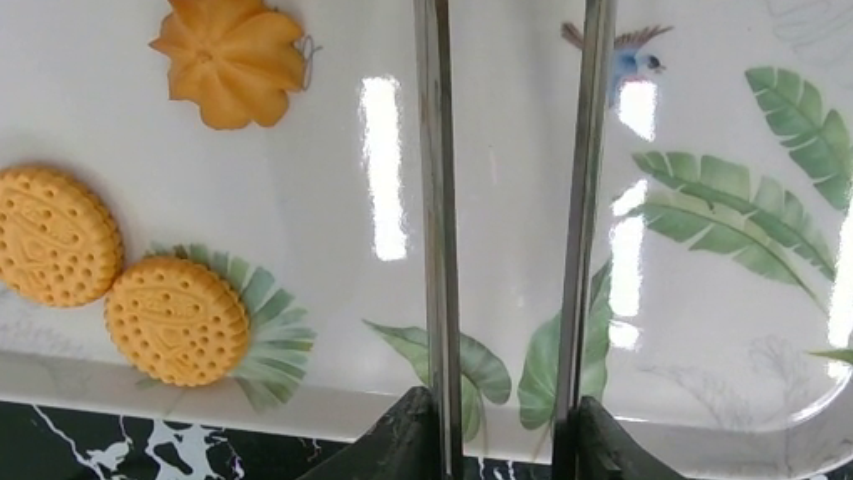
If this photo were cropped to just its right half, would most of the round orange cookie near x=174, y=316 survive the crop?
No.
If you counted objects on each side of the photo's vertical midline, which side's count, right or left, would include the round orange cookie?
Left.
